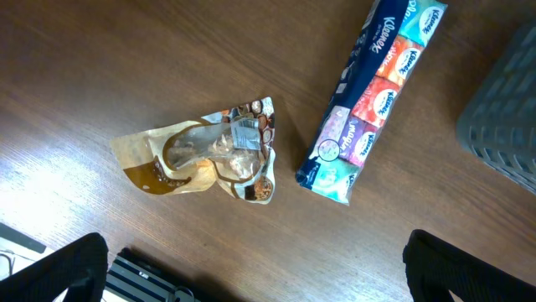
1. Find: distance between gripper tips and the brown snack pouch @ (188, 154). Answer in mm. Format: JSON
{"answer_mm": 288}
